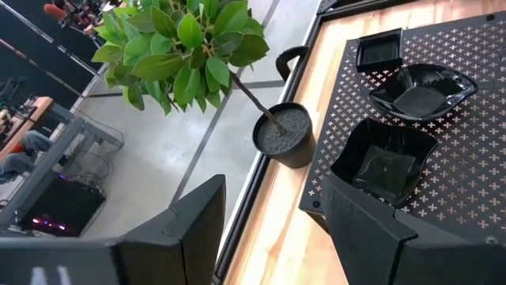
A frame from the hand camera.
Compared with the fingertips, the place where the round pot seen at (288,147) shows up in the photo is higher.
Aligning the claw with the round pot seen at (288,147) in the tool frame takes 5.2 cm to the right and 11.1 cm down.
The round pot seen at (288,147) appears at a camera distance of 47.3 cm.
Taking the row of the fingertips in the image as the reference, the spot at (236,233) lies below it.
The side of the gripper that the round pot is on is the right.
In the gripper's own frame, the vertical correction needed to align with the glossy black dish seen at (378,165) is 7.6 cm down.
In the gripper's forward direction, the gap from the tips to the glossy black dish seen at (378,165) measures 19.1 cm.
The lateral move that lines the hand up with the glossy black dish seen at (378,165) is 14.2 cm to the right.
